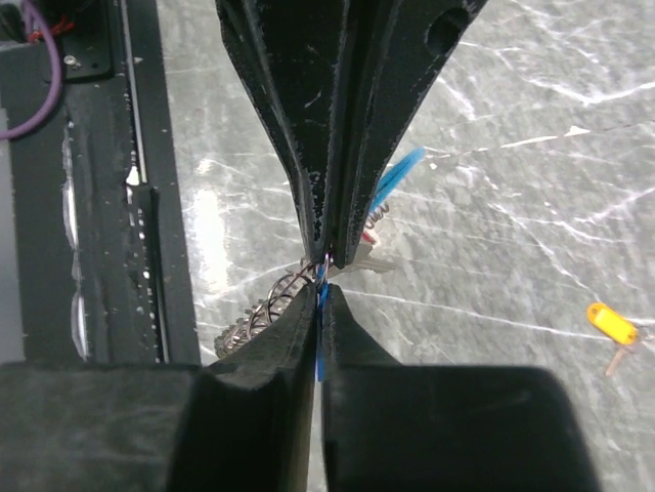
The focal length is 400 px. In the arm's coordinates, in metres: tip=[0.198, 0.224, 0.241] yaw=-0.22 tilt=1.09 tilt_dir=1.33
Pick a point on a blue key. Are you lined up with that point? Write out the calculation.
Blue key: at (323, 292)
Going straight down, the gripper lands at: (321, 317)
Gap right in the image ≈ 0.001 m
Gap up in the image ≈ -0.002 m
Image right, in the arm's axes = (cos(yaw), sin(yaw)) = (cos(-0.22), sin(-0.22)) = (0.976, -0.218)
Image up, in the arm's axes = (-sin(yaw), cos(yaw)) = (0.218, 0.976)
Move = gap right * image right + gap up * image up = 0.001 * (0.976, -0.218) + (-0.002) * (0.218, 0.976) = (0.001, -0.002) m
Goal = tip + move = (0.198, 0.224) + (0.001, -0.002) = (0.199, 0.222) m
Length of the move = sqrt(0.001^2 + (-0.002)^2) = 0.002 m
Lined up (within 0.02 m)? 0.002 < 0.02, so yes
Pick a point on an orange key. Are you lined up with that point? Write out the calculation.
Orange key: at (610, 322)
Going straight down, the gripper lands at: (321, 317)
Gap right in the image ≈ 0.277 m
Gap up in the image ≈ -0.004 m
Image right, in the arm's axes = (cos(yaw), sin(yaw)) = (cos(-0.22), sin(-0.22)) = (0.976, -0.218)
Image up, in the arm's axes = (-sin(yaw), cos(yaw)) = (0.218, 0.976)
Move = gap right * image right + gap up * image up = 0.277 * (0.976, -0.218) + (-0.004) * (0.218, 0.976) = (0.269, -0.064) m
Goal = tip + move = (0.198, 0.224) + (0.269, -0.064) = (0.467, 0.160) m
Length of the move = sqrt(0.269^2 + (-0.064)^2) = 0.277 m
Lined up (within 0.02 m)? 0.277 >= 0.02, so no
